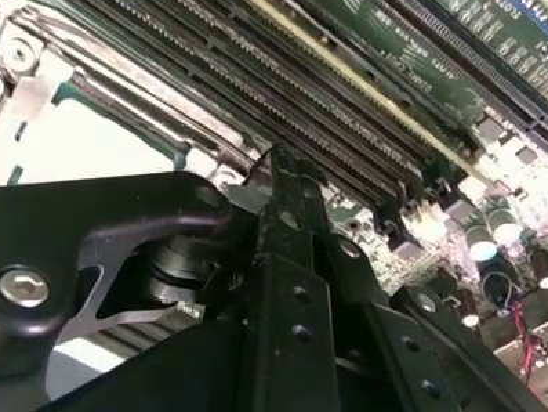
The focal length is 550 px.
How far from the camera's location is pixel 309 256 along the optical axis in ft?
0.356

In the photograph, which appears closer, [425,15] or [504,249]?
[425,15]

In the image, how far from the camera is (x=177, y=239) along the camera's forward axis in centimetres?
10.4

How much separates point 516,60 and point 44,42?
0.412 feet

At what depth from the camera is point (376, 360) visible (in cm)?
8.9

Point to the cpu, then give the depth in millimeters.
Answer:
[83, 137], 160 millimeters

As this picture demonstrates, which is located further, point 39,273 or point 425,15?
point 425,15

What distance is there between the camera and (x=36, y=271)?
2.80 inches

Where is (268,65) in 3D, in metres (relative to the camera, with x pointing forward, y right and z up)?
(0.151, -0.002, 0.038)

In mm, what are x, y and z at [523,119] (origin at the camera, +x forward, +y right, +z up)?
(144, 64, 22)

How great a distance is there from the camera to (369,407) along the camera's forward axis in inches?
3.28

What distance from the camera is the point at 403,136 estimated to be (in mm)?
156

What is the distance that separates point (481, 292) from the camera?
19.6 centimetres

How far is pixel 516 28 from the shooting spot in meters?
0.140

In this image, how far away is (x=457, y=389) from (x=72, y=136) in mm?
123

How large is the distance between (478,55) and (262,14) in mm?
54

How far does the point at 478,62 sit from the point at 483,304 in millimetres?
97

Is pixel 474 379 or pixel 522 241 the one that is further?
pixel 522 241
